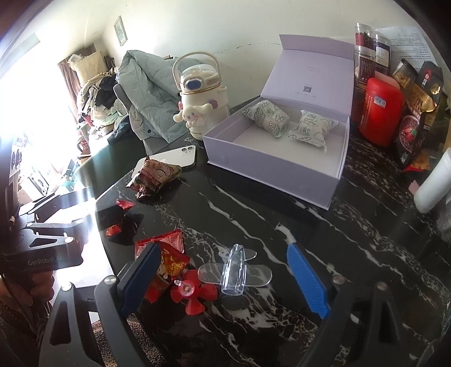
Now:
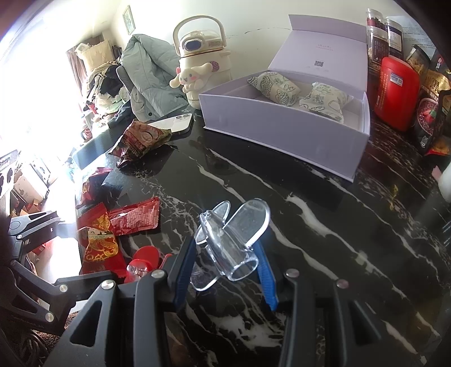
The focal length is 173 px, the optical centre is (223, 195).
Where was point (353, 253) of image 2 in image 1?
[323, 265]
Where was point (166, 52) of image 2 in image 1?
[161, 70]
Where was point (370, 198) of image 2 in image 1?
[342, 222]
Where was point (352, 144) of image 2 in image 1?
[327, 184]
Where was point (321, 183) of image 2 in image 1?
[302, 212]
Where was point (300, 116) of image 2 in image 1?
[286, 164]
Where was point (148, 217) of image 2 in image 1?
[176, 245]
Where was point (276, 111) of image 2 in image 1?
[268, 158]
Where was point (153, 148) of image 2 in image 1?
[166, 182]
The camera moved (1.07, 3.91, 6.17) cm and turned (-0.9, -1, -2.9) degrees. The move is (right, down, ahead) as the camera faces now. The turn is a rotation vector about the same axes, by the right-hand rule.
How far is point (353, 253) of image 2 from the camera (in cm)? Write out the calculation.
Match in image 1: (323, 265)
Lens distortion: too large to triangulate
Estimated depth: about 10.7 cm
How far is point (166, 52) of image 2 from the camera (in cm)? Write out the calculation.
Match in image 1: (161, 70)
Lens distortion: too large to triangulate
Estimated depth: about 60.7 cm
